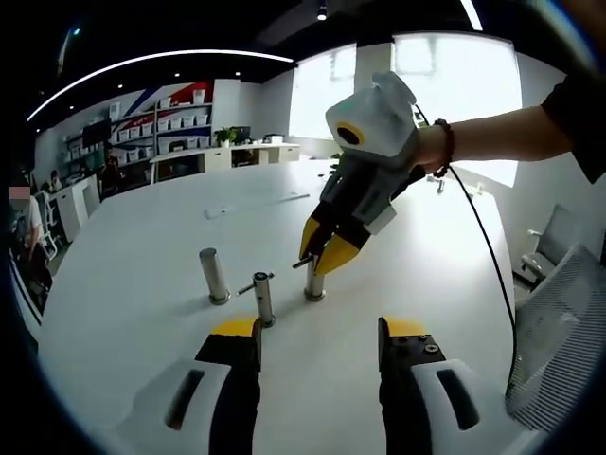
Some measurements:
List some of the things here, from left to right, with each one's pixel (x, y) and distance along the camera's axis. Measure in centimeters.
- white storage box: [187, 121]; 356.7 cm
- white storage box: [192, 142]; 387.1 cm
- white storage box: [199, 96]; 348.5 cm
- silver metal cylinder: [219, 293]; 19.9 cm
- green potted plant: [224, 136]; 277.7 cm
- black monitor: [242, 133]; 327.5 cm
- silver metal cylinder: [260, 280]; 16.0 cm
- silver metal cylinder: [313, 290]; 22.1 cm

